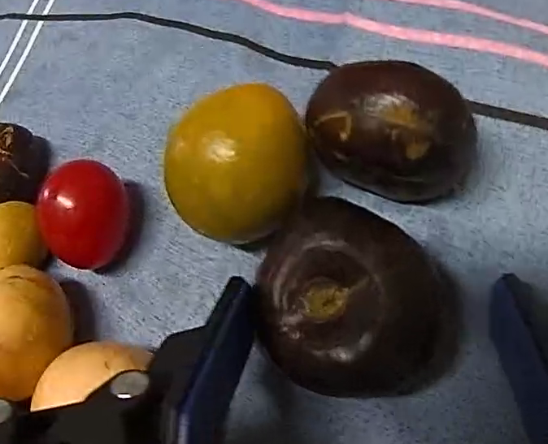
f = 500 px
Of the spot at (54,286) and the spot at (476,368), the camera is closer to the spot at (476,368).
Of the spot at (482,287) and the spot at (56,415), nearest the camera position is the spot at (56,415).
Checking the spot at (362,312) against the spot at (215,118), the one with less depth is the spot at (362,312).
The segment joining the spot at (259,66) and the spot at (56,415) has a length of 12.4 cm.
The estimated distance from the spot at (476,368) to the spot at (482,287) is 2.1 cm.
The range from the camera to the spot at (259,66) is 16.1 cm.
